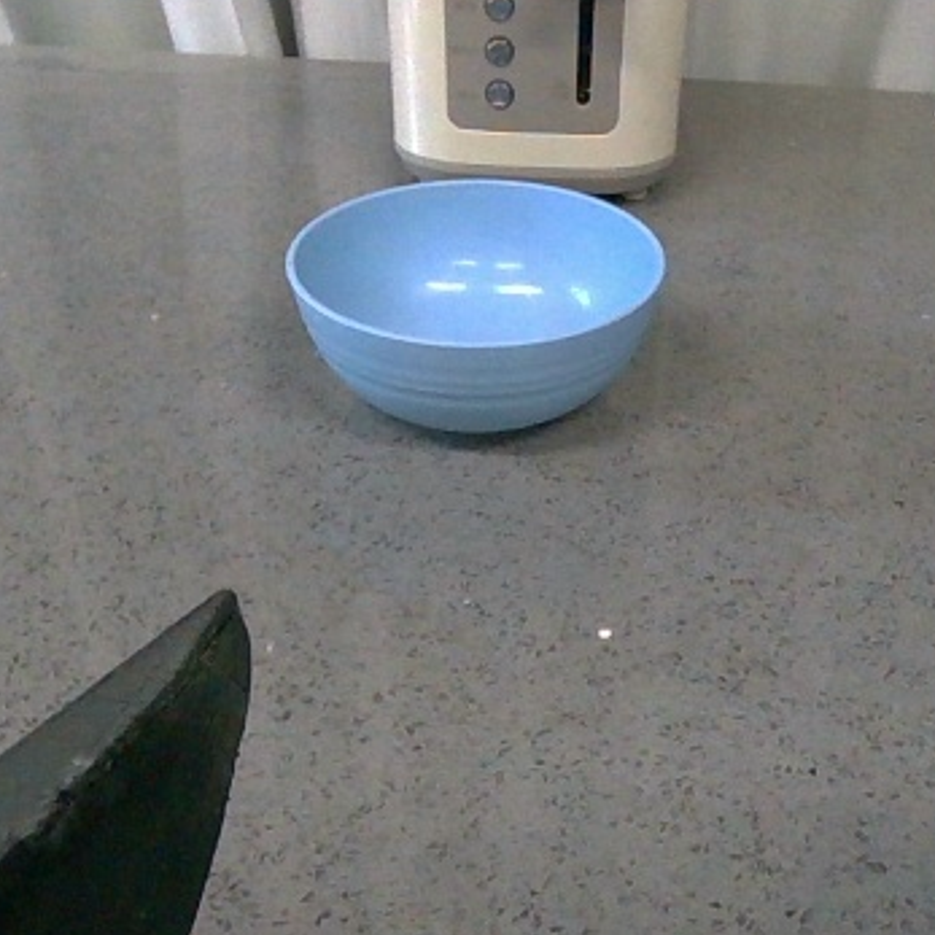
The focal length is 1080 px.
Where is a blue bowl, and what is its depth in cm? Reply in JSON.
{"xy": [470, 303], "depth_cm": 43.8}
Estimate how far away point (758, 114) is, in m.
0.728
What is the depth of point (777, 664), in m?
0.296
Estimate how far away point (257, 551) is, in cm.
32.8
